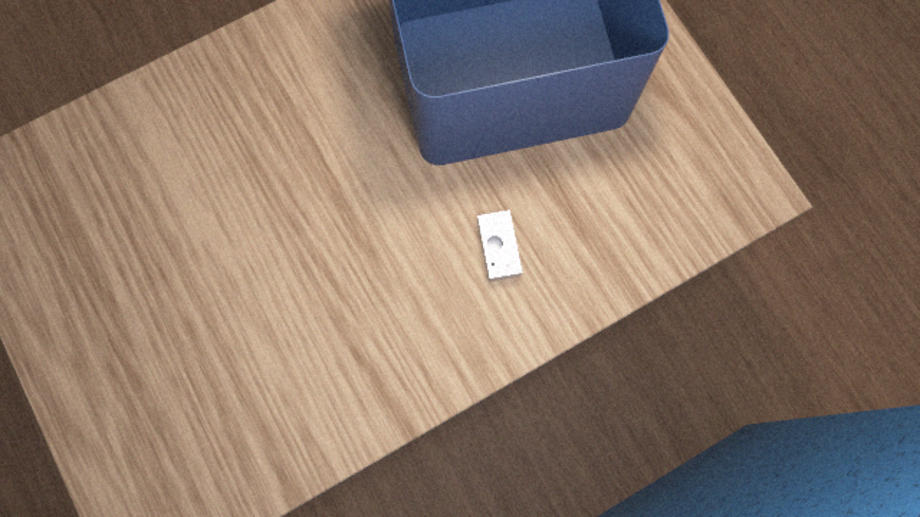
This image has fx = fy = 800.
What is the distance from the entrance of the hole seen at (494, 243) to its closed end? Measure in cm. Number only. 2
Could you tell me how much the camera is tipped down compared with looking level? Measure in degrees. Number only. 76
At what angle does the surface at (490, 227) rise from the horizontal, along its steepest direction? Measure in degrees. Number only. 1
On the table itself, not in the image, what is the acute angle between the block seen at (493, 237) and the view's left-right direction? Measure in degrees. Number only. 80
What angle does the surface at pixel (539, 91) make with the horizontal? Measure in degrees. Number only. 90
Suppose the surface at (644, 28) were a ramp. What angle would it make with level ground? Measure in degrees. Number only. 90
